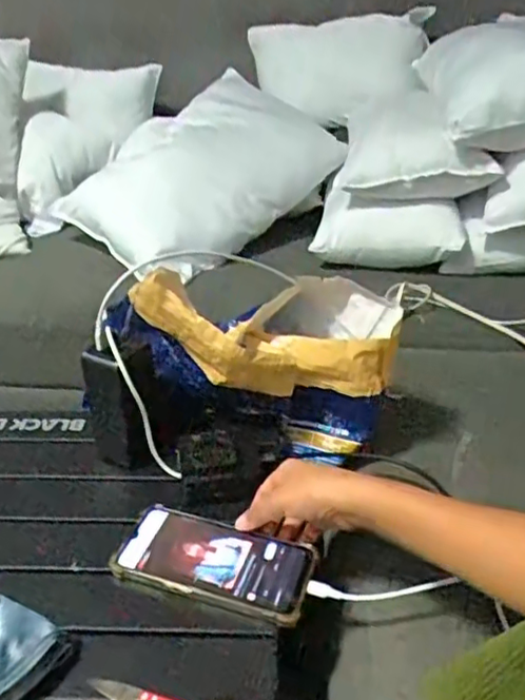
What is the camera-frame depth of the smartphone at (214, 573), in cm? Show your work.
Edges: (126, 538), (306, 592)
True size across the line of sight ≈ 16.3 cm
Size in the image = √((306 - 126)² + (592 - 538)²) = 188 px
Focal length ≈ 660 px
Distance from the camera = focal length × true size / size in the image = 660 × 16.3 / 188 = 57.2 cm
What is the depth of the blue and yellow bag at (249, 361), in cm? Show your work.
Edges: (95, 325), (388, 382)
True size across the line of sight ≈ 32.4 cm
Size in the image = √((388 - 95)² + (382 - 325)²) = 298 px
Distance from the camera = focal length × true size / size in the image = 660 × 32.4 / 298 = 71.8 cm
